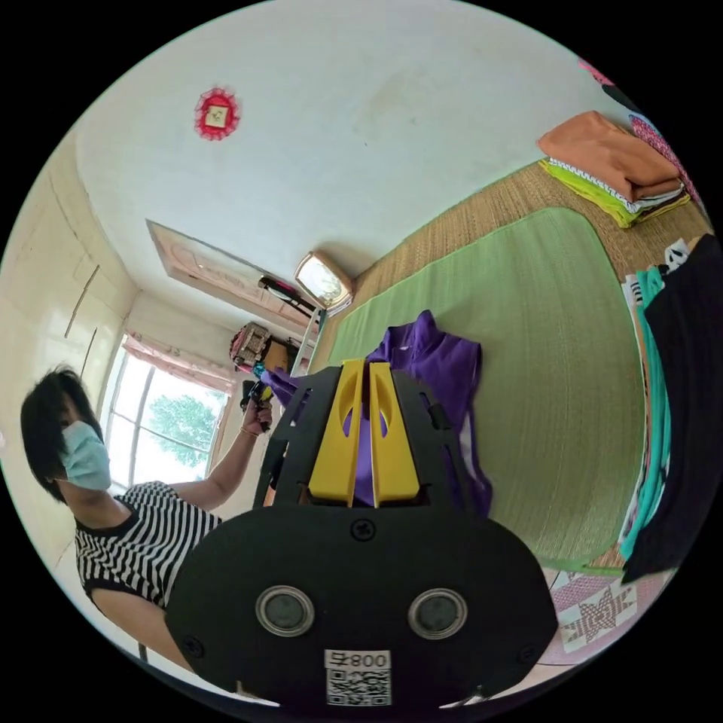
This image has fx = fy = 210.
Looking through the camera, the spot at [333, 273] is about 1.032 meters away.
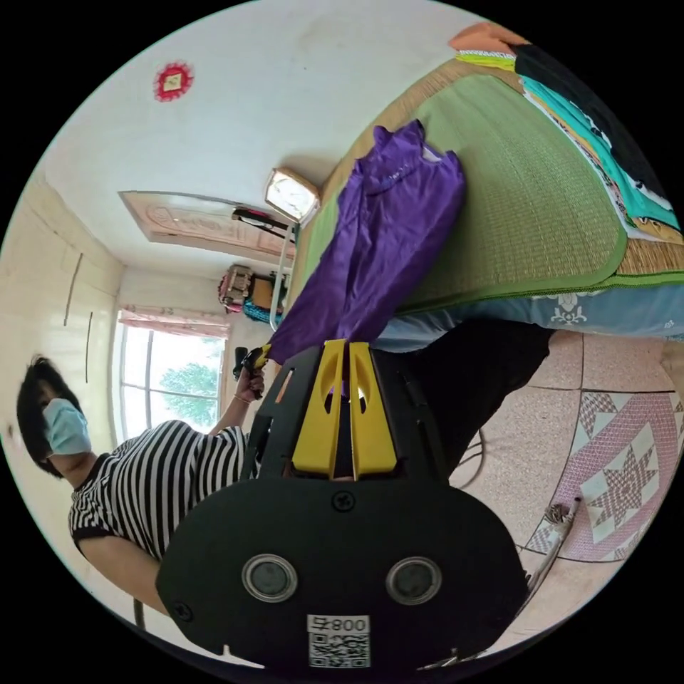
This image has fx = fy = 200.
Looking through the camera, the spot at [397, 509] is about 0.042 meters away.
